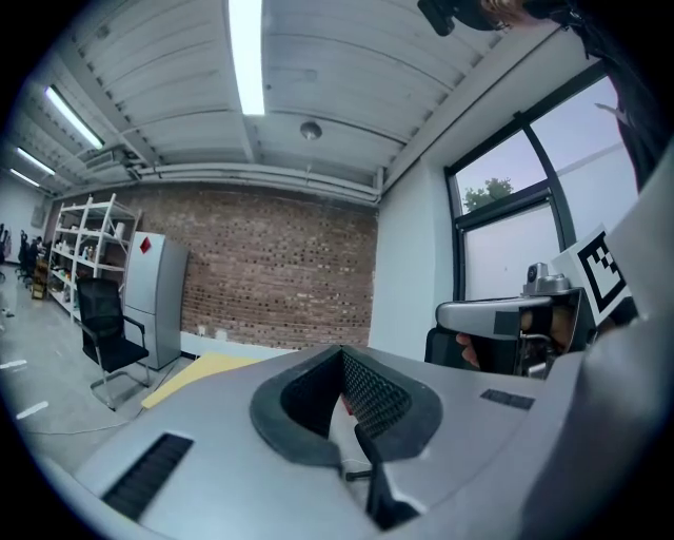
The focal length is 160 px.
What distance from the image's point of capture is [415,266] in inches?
57.01

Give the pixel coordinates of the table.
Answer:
(199, 373)

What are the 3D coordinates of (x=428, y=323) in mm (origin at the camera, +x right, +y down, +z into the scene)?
(728, 447, 1175)

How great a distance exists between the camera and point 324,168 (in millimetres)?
2025

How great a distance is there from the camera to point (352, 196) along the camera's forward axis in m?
2.044

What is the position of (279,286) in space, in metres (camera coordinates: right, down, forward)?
(-0.753, 0.217, 1.916)

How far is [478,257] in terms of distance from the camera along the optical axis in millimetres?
1074

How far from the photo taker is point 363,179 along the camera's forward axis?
216.9 cm

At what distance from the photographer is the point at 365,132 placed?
1386mm

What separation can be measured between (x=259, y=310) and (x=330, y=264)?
108.4 cm

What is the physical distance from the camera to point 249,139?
130.7cm

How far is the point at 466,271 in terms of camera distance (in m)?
1.173

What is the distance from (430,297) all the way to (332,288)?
1.225 meters

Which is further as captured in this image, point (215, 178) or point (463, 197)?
point (215, 178)

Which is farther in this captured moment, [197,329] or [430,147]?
[197,329]

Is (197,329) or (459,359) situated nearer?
(459,359)

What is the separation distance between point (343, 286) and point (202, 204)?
90.80 inches

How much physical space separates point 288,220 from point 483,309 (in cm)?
218.6
